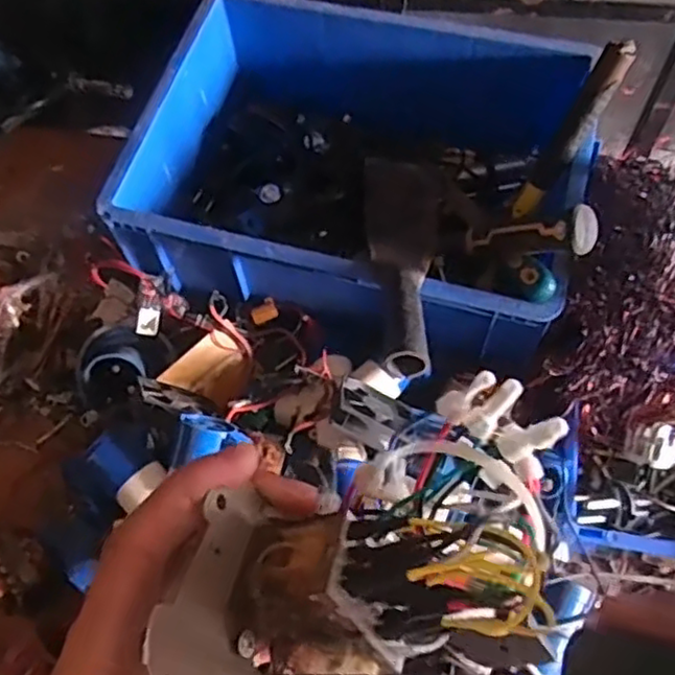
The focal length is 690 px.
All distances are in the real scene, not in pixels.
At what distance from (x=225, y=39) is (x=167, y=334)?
0.383 metres

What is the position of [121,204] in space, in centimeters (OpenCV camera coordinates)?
(-22.7, -14.0, 73.4)

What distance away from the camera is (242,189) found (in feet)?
2.960

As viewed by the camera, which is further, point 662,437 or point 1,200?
point 1,200

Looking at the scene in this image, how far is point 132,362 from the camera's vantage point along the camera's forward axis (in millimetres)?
724

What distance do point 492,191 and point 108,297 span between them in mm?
495

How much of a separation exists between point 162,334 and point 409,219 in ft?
0.997

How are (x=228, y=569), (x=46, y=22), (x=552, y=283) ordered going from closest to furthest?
(x=228, y=569) → (x=552, y=283) → (x=46, y=22)

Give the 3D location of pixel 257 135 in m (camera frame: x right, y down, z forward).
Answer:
(-0.111, -0.279, 0.969)

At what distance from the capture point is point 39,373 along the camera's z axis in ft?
2.737

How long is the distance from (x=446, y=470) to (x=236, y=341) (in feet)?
1.908

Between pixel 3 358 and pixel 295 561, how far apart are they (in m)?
0.722

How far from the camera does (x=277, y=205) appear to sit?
86.6 centimetres

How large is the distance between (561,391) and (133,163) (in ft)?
1.653

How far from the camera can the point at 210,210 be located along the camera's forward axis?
3.035ft

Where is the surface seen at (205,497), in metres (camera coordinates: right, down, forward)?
(-0.038, 0.047, 0.200)

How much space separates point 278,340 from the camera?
0.809 metres

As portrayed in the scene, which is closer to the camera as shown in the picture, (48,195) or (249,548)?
(249,548)

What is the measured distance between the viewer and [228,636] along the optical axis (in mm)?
190

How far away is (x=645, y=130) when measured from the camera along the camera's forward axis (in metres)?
0.983

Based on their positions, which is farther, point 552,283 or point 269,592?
point 552,283

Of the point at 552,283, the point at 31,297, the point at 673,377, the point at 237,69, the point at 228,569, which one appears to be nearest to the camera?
the point at 228,569

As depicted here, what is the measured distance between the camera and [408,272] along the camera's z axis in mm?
655
